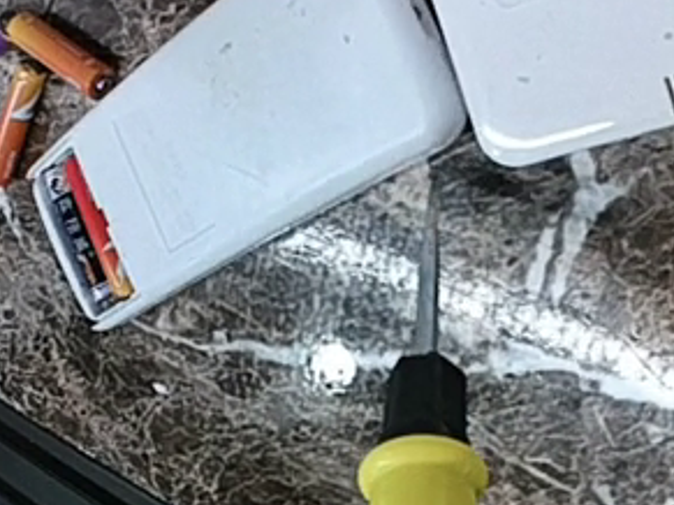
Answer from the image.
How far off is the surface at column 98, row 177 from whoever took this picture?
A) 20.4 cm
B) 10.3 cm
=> A)
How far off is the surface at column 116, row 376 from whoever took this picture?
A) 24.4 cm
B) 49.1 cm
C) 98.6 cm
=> A)
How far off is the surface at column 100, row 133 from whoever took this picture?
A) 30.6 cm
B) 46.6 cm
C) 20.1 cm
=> C)
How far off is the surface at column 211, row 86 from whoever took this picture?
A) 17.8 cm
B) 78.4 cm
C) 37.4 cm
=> A)
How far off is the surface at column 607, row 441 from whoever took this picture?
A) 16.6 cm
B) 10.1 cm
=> A)
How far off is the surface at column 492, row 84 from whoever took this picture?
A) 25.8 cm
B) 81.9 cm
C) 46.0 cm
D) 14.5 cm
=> D)
